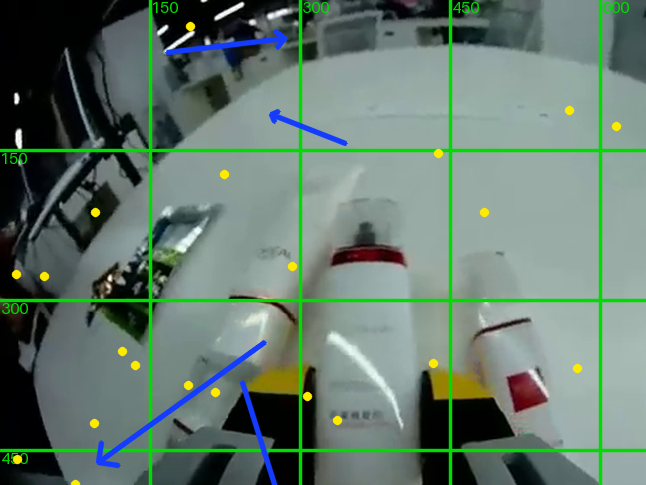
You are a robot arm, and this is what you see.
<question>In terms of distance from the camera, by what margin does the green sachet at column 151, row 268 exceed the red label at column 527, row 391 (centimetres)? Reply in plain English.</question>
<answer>Approximately 17.7 centimetres.</answer>
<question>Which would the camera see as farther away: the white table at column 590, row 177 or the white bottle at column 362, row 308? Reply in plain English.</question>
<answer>The white table is more distant.</answer>
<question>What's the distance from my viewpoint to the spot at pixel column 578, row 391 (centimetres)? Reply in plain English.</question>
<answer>Depth: 7.4 centimetres.</answer>
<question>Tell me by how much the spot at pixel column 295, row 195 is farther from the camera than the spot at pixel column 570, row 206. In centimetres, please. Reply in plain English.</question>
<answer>Roughly 9.9 centimetres farther from the camera.</answer>
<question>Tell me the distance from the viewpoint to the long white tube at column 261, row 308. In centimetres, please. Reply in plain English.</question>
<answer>About 13.9 centimetres from the camera.</answer>
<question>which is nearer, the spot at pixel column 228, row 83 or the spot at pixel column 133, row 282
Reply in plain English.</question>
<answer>It looks like the spot at pixel column 133, row 282 is nearer.</answer>
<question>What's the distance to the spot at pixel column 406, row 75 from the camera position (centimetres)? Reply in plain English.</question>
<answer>About 43.6 centimetres.</answer>
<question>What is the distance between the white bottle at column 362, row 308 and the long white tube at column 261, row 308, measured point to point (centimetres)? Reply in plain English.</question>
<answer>Straight line: 6.0 centimetres.</answer>
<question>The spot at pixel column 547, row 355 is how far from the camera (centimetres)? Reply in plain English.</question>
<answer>I'd say 9.4 centimetres.</answer>
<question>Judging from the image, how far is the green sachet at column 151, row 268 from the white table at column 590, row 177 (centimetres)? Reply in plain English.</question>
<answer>They're about 42.8 centimetres apart.</answer>
